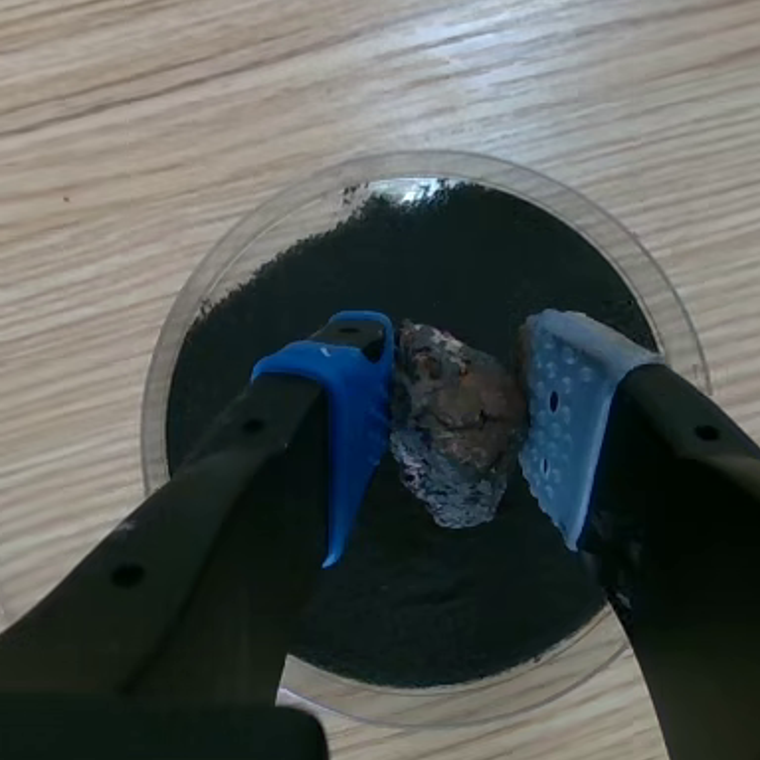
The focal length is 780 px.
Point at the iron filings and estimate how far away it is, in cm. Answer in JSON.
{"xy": [400, 600], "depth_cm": 13.0}
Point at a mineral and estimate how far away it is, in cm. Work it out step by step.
Location: (458, 432)
Opposite edges: (392, 421), (520, 432)
Apparent span = √((520 - 392)² + (432 - 421)²) = 128 px
Actual span ≈ 2.3 cm
Depth = focal length × actual span / apparent span = 780 × 2.3 / 128 = 14.0 cm
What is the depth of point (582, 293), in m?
0.136
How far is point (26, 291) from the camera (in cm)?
13.1
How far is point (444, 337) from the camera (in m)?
0.144
